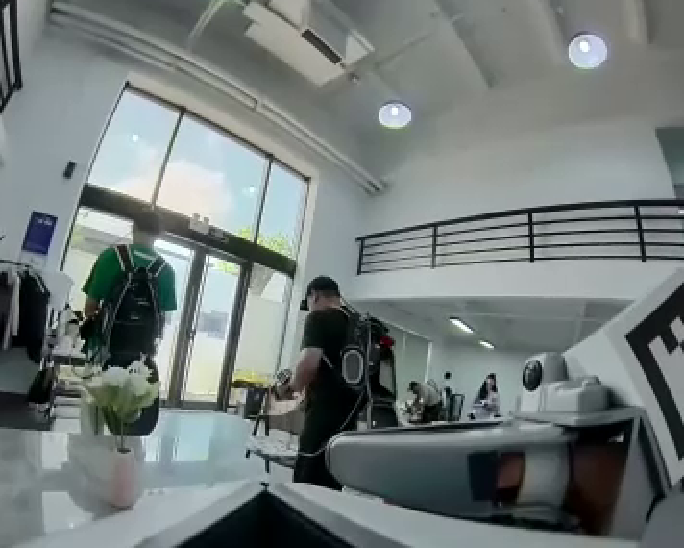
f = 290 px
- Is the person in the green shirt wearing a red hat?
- No, the person in the green shirt isn't wearing a red hat.
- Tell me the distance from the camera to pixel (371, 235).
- I'd say 19.3 feet.
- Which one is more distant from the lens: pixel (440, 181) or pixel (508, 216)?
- Pixel (440, 181) lies farther out.
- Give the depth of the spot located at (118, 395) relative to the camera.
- 1.3 feet or so.
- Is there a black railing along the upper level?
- Yes, there is.
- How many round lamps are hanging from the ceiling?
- There are two round lamps hanging from the ceiling.
